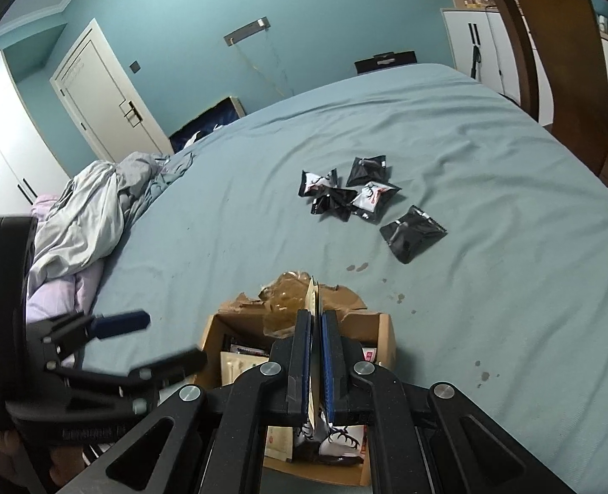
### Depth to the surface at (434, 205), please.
Roughly 315 millimetres.

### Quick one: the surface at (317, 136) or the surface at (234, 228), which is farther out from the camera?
The surface at (317, 136) sits farther back.

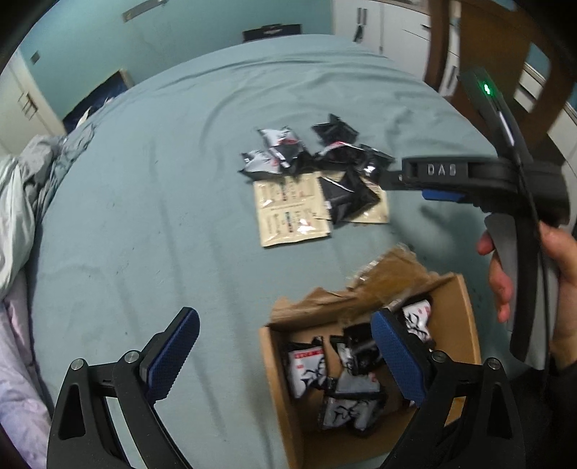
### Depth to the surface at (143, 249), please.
Roughly 257 millimetres.

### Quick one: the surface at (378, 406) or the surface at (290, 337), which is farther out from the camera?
The surface at (290, 337) sits farther back.

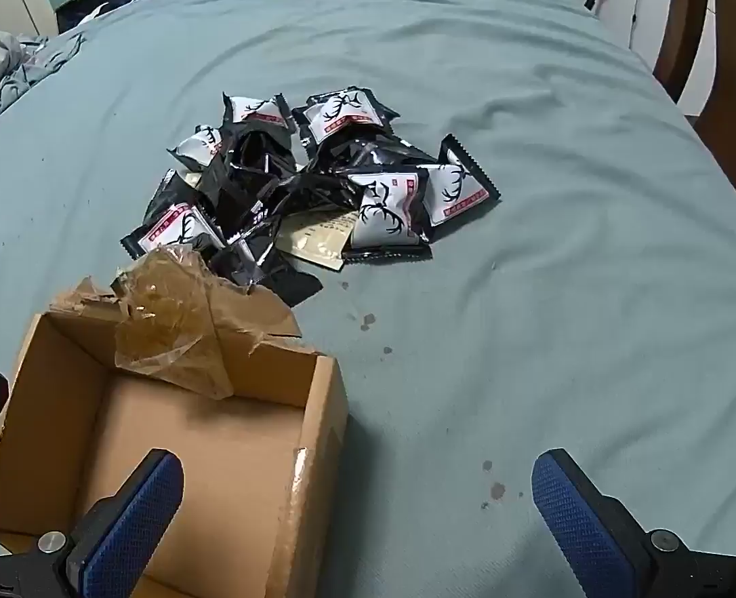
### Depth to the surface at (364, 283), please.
Roughly 264 millimetres.

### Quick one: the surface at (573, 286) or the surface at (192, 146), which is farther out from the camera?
The surface at (192, 146) sits farther back.

